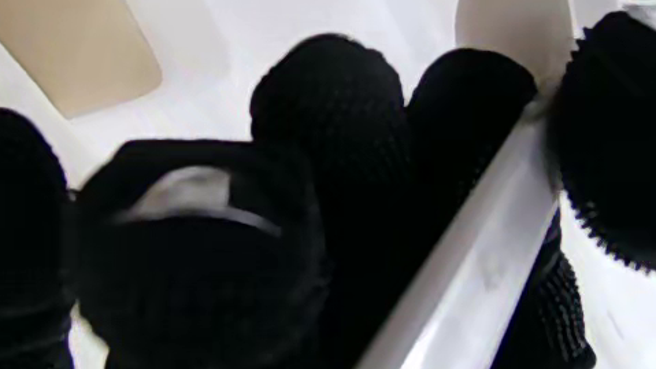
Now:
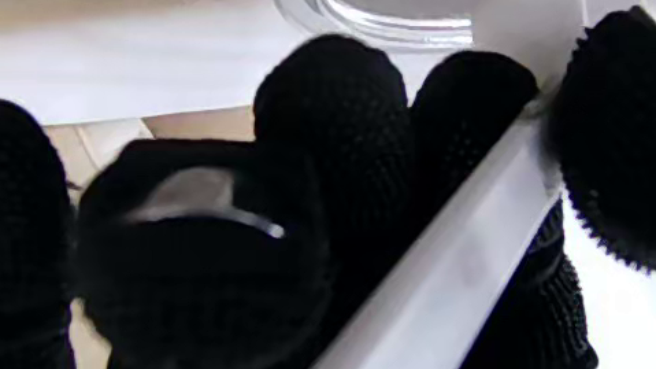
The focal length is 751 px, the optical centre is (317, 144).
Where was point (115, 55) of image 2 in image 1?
out of view
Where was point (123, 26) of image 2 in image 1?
out of view
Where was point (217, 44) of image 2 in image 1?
out of view
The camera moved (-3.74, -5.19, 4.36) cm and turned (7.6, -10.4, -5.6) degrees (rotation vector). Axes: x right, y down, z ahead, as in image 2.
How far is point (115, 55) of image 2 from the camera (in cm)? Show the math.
Same point in image 1: out of view, so can't triangulate
Estimated depth ≈ 37.8 cm
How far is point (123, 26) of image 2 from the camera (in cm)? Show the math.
Same point in image 1: out of view, so can't triangulate
Estimated depth ≈ 38.7 cm
